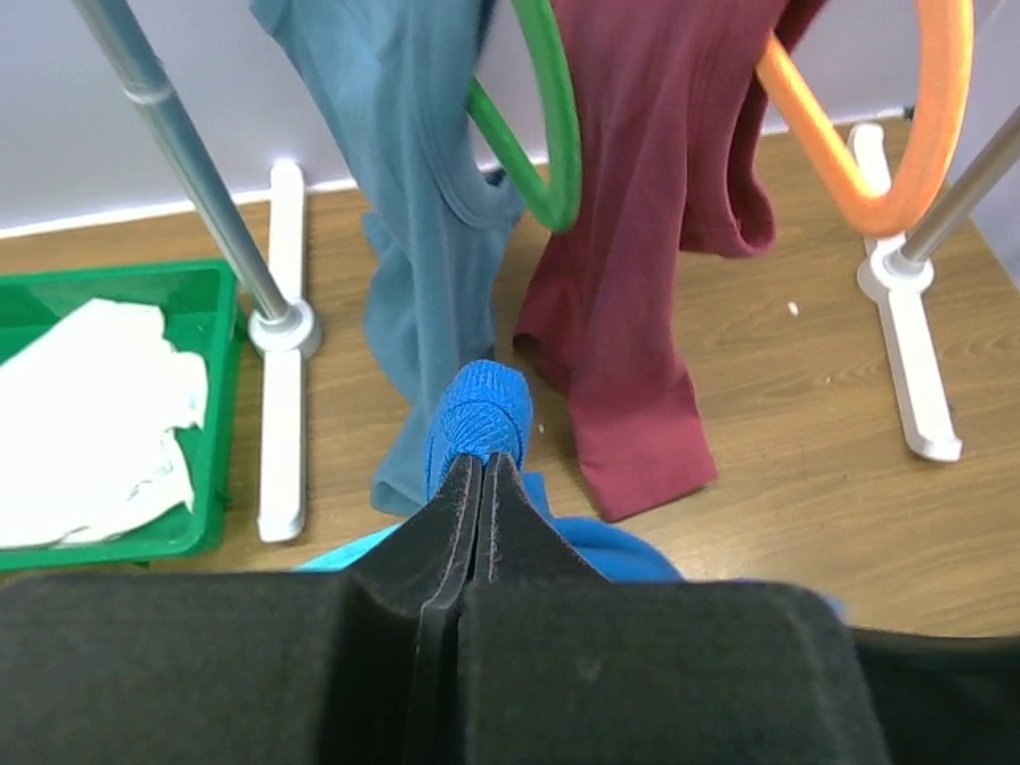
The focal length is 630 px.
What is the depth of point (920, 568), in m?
0.479
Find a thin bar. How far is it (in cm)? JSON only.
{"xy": [115, 27], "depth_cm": 29.5}
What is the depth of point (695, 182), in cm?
28.0
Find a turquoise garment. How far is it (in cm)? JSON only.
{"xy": [384, 67], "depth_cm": 25.9}
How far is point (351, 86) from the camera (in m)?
0.320
